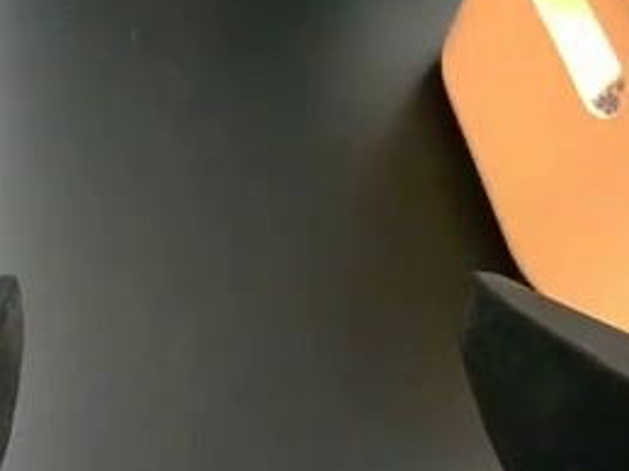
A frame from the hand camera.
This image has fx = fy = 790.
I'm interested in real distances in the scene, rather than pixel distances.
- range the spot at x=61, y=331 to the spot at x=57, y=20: 0.131 metres.
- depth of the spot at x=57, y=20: 0.299 metres.
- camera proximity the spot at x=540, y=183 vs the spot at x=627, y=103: The spot at x=627, y=103.
